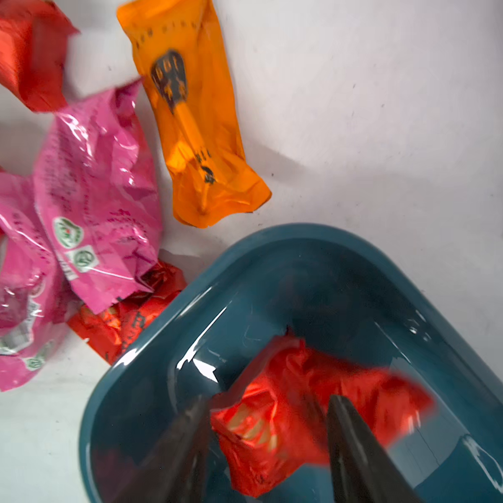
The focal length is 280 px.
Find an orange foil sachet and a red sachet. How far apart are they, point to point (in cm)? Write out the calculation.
Orange foil sachet: pixel (112, 329), depth ≈ 15.9 cm
Red sachet: pixel (269, 414), depth ≈ 10.5 cm
Offset in the image plane ≈ 9.0 cm
Depth offset = 15.9 − 10.5 = 5.4 cm
Straight-line distance = √(offset in the image plane² + depth offset²) = √(9.0² + 5.4²) = 10.5 cm
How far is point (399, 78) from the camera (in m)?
0.158
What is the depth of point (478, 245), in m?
0.161
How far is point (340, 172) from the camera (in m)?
0.164
